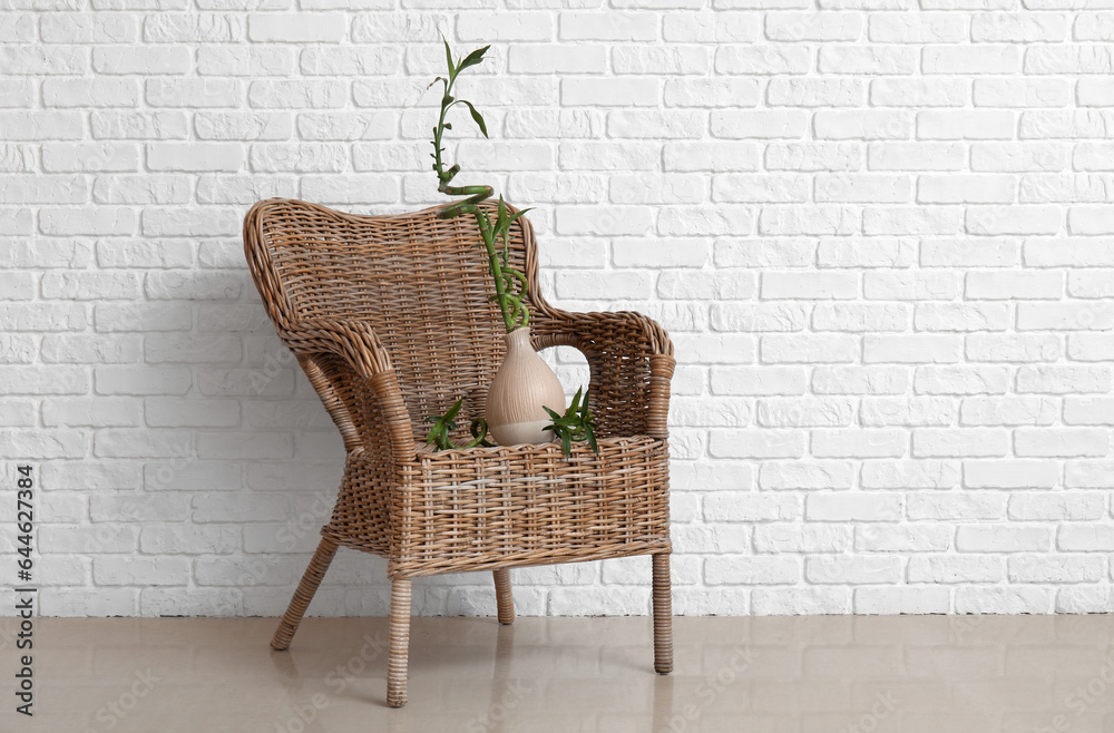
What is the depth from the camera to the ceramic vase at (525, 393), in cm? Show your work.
Edge pixels: (524, 326), (523, 443)
Real size across the line of sight ≈ 20.5 cm
Size in pixels = √((524 − 523)² + (443 − 326)²) = 117 px
Focal length ≈ 2630 px
Distance = focal length × real size ÷ size in pixels = 2630 × 20.5 ÷ 117 = 460.8 cm
